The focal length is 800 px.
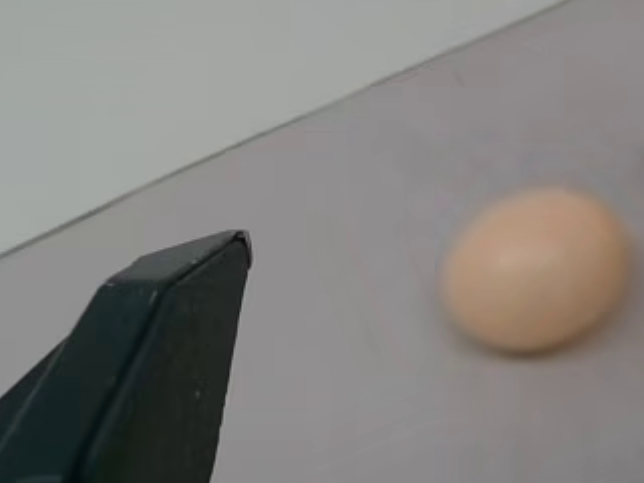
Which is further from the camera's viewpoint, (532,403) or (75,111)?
(75,111)

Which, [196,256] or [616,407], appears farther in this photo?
[616,407]

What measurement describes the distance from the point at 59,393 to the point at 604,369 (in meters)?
0.157

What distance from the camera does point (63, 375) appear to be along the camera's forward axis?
0.071 meters

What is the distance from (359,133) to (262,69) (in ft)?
0.186

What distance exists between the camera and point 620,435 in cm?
18.3

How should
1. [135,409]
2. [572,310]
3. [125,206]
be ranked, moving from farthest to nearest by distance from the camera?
[125,206]
[572,310]
[135,409]

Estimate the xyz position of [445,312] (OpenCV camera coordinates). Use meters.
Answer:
(0.034, 0.019, 0.216)

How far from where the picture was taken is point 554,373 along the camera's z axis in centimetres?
19.7

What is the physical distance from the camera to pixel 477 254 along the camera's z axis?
0.189m

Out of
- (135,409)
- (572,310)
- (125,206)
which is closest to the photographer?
(135,409)

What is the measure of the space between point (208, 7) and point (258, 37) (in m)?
0.036

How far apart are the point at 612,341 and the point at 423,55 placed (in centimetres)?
13.4

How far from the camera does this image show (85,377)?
7.0 centimetres

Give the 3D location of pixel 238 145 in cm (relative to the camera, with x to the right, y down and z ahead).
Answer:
(-2.8, -3.4, 28.3)

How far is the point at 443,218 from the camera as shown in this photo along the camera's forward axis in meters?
0.237

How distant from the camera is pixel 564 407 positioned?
7.51 inches

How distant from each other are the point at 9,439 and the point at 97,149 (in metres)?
0.241

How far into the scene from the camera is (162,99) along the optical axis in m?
0.307

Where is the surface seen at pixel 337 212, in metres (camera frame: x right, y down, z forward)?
(0.005, -0.009, 0.250)

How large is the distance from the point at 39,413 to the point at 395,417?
0.469 ft

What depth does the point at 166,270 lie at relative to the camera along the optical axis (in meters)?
0.084
